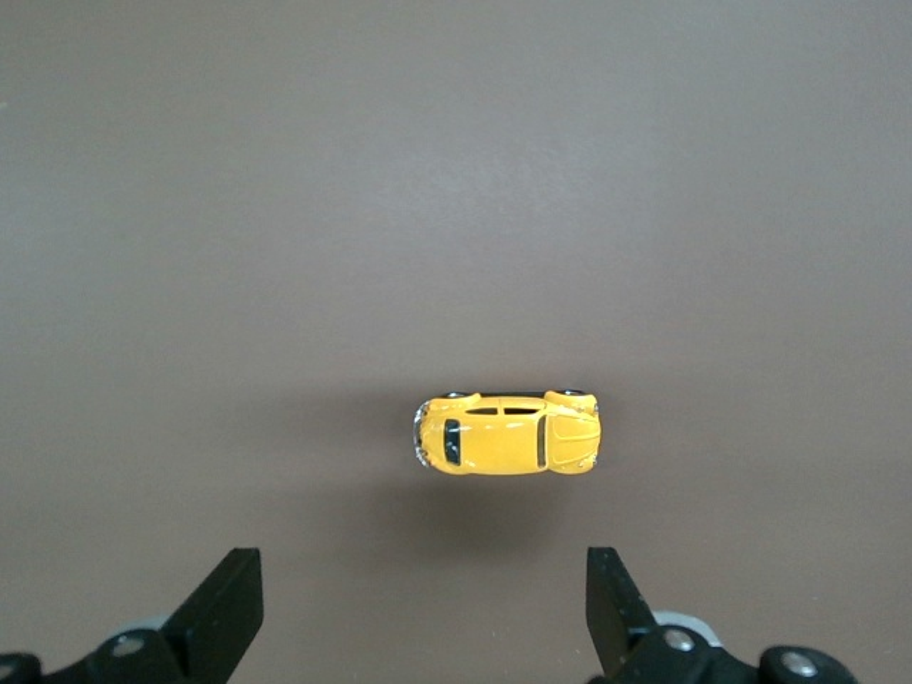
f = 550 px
Fingertips to the yellow beetle car at (508,433), what's the distance in centimeters? A rough figure will do. -> approx 15 centimetres
